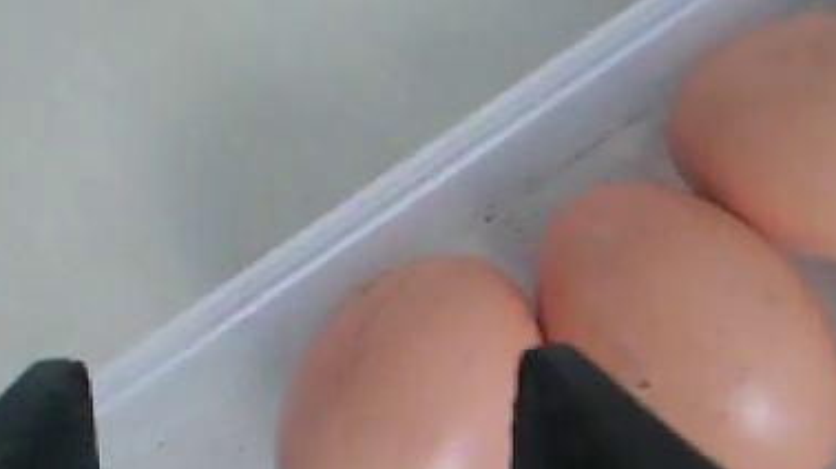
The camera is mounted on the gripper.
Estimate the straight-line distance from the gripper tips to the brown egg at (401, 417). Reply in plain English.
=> The brown egg at (401, 417) sits 6.3cm from the gripper's fingertips.
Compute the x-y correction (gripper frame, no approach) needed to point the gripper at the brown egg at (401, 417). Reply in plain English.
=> The sideways and vertical offset from the gripper's axis to the brown egg at (401, 417) is 1.8cm to the right and 3.3cm down.
